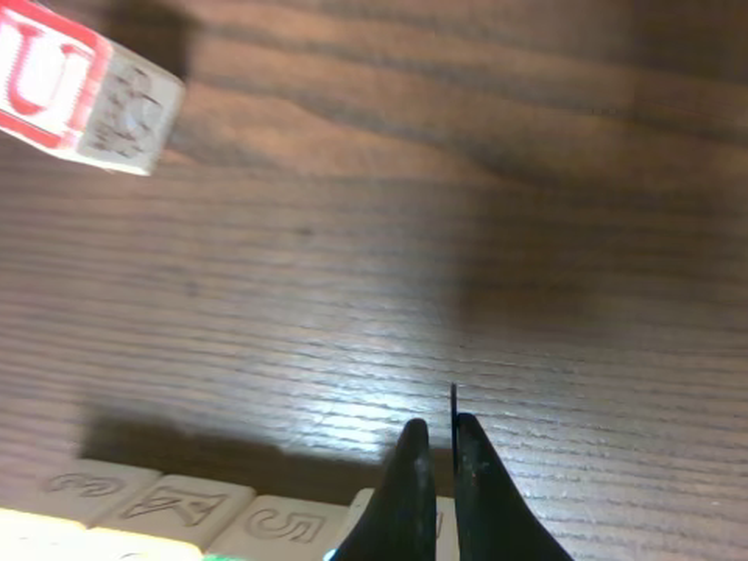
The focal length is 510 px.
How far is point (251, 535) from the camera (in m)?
0.125
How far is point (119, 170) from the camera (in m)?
0.149
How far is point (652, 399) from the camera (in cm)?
13.2
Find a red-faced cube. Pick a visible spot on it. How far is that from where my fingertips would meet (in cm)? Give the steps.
Where the fingertips would meet: at (428, 463), depth ≈ 9.5 cm
Red-faced cube: at (63, 88), depth ≈ 11.7 cm
Ahead = object depth − fingertip depth = 11.7 − 9.5 = 2.2 cm
Right of the fingertips ≈ -8.5 cm
Down from the fingertips ≈ -7.9 cm
Straight-line distance = √(ahead² + right² + down²) = √(2.2² + (-8.5)² + (-7.9)²) = 11.8 cm
